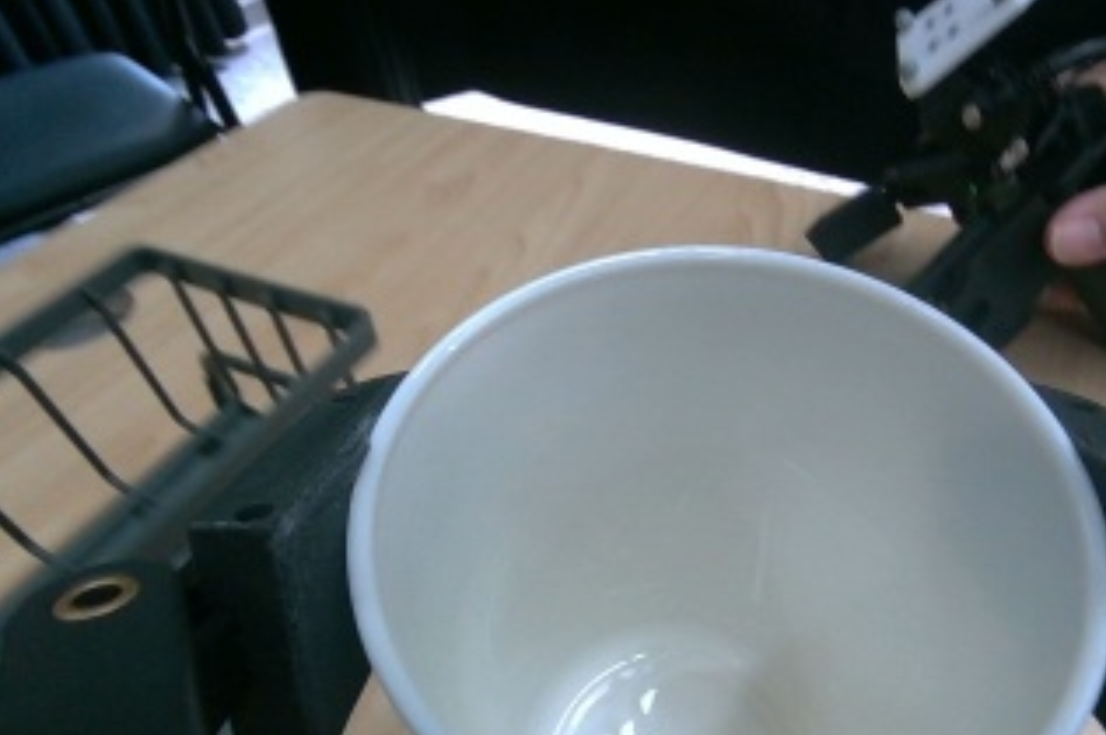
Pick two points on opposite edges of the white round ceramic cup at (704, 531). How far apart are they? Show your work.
Actual size ≈ 7.2 cm
Edge pixels: (351, 531), (1104, 531)
Size in pixels = 1104 − 351 = 753 px
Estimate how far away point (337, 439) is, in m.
0.080
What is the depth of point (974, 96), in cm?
25.0
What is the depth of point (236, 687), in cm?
6.8
